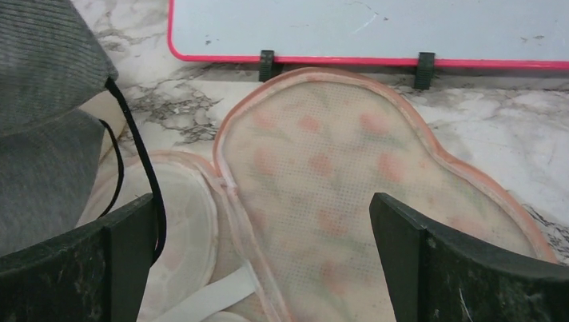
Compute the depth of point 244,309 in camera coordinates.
28.3 centimetres
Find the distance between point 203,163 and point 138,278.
23.3 centimetres
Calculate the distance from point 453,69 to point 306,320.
25.8 centimetres
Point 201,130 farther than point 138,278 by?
25.3 centimetres
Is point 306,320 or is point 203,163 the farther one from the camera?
Point 203,163
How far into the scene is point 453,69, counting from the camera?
32.3 centimetres
